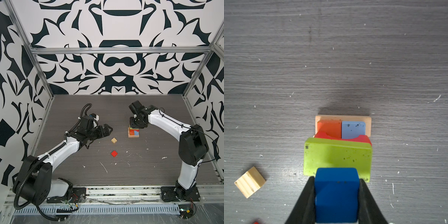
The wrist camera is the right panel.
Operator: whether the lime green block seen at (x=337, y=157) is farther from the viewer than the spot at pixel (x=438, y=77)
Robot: nope
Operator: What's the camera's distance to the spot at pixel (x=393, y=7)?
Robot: Maybe 15.5 centimeters.
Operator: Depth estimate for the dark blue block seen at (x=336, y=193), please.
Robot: It's about 8.0 centimeters away.
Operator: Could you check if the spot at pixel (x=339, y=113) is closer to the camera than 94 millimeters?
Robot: nope
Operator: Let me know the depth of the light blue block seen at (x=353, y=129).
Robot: It's roughly 15.0 centimeters from the lens.
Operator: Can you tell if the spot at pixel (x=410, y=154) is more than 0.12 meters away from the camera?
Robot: yep
